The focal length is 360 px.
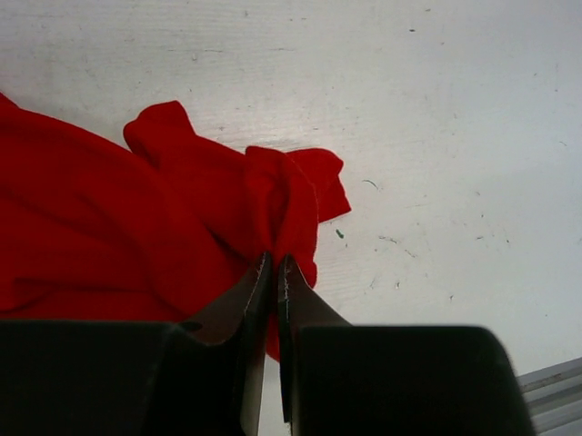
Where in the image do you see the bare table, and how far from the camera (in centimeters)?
(455, 118), 28.5 centimeters

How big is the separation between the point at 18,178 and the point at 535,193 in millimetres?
384

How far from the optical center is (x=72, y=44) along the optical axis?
218 mm

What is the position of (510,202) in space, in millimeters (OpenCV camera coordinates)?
(188, -18, 303)

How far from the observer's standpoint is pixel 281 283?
10.9 centimetres

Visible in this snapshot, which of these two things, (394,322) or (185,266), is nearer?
(185,266)

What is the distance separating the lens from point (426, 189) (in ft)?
0.928

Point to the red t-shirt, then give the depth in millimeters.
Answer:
[118,227], 207 millimeters

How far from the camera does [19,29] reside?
0.694ft

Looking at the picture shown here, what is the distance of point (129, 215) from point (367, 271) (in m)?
0.172

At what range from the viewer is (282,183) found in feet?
0.589

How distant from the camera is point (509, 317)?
0.309m

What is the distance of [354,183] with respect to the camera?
26.8cm

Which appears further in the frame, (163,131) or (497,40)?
(497,40)

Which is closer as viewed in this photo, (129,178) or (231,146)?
(129,178)

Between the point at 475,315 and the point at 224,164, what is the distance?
0.795ft

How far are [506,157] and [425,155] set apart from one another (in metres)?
0.080

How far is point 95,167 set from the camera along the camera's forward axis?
206mm

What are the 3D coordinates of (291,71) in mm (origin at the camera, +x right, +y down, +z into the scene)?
(0, -108, 252)
